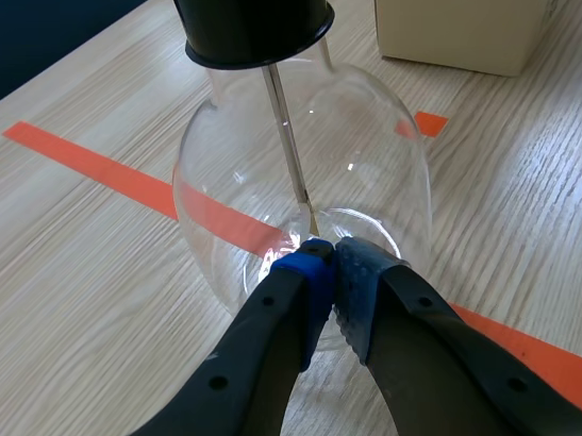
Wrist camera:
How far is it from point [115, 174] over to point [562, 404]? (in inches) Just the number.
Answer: 10.8
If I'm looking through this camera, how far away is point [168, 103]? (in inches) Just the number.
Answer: 12.9
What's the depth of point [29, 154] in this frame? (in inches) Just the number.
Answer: 12.9
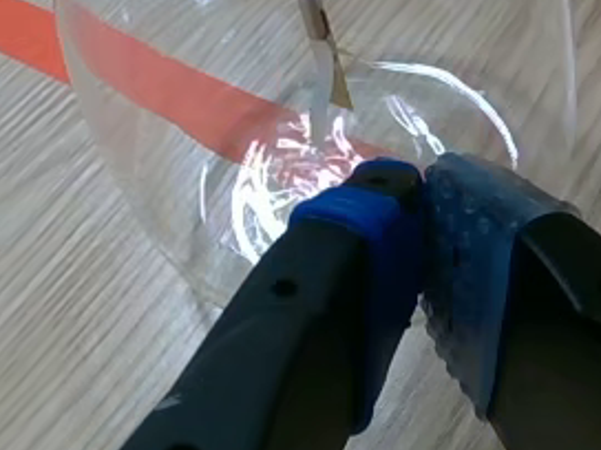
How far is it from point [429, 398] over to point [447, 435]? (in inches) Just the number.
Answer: 0.3
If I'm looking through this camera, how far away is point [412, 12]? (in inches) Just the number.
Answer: 5.2
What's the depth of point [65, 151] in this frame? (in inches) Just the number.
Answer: 9.1
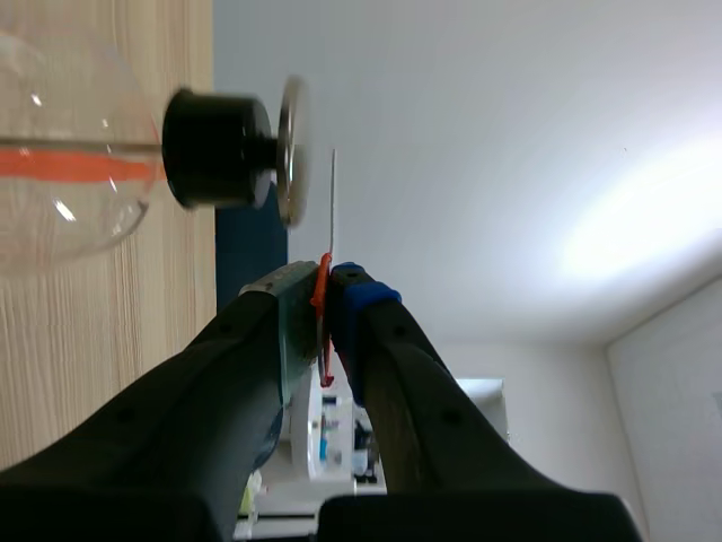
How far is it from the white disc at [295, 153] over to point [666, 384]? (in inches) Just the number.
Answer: 109.8
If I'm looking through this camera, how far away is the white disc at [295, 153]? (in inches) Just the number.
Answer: 5.4
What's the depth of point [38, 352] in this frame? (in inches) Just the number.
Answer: 9.4
